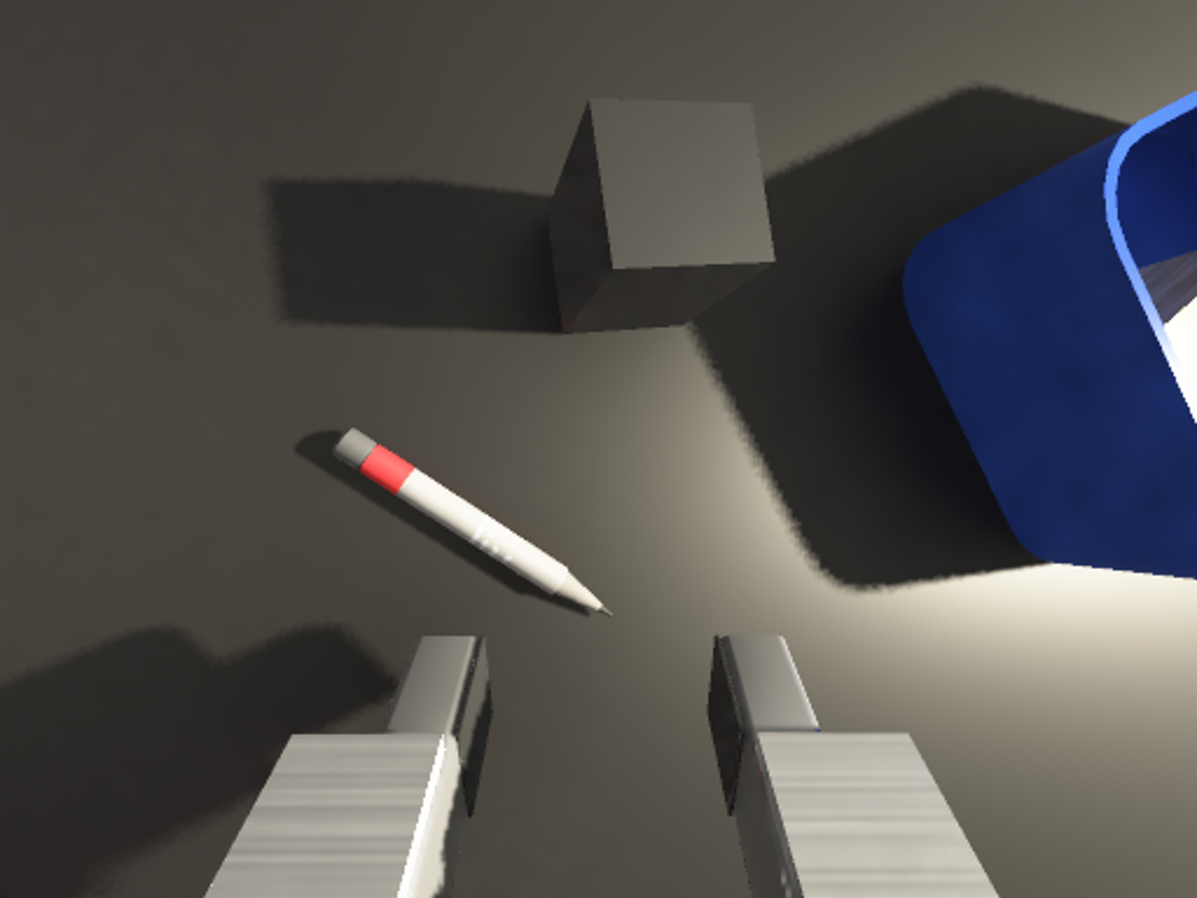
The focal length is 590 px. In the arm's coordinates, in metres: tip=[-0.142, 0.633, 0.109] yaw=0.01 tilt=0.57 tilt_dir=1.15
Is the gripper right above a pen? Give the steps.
Pen: at (461, 517)
Where the gripper would land: (554, 622)
Error right in the picture ≈ -0.026 m
Error up in the picture ≈ 0.029 m
Picture right, in the arm's axes = (cos(yaw), sin(yaw)) = (cos(0.01), sin(0.01)) = (1.000, 0.010)
Picture up, in the arm's axes = (-sin(yaw), cos(yaw)) = (-0.010, 1.000)
Move = error right × picture right + error up × picture up = -0.026 × (1.000, 0.010) + 0.029 × (-0.010, 1.000) = (-0.026, 0.029) m
Target = tip + move = (-0.142, 0.633) + (-0.026, 0.029) = (-0.168, 0.662) m
Distance to move = √((-0.026)² + 0.029²) = 0.039 m
Lined up (within 0.02 m)? 0.039 ≥ 0.02, so no
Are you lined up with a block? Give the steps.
Block: at (658, 213)
Where the gripper would land: (554, 622)
Error right in the picture ≈ 0.012 m
Error up in the picture ≈ 0.094 m
Picture right, in the arm's axes = (cos(yaw), sin(yaw)) = (cos(0.01), sin(0.01)) = (1.000, 0.010)
Picture up, in the arm's axes = (-sin(yaw), cos(yaw)) = (-0.010, 1.000)
Move = error right × picture right + error up × picture up = 0.012 × (1.000, 0.010) + 0.094 × (-0.010, 1.000) = (0.011, 0.094) m
Target = tip + move = (-0.142, 0.633) + (0.011, 0.094) = (-0.131, 0.727) m
Distance to move = √(0.011² + 0.094²) = 0.095 m
Lined up (within 0.02 m)? 0.095 ≥ 0.02, so no
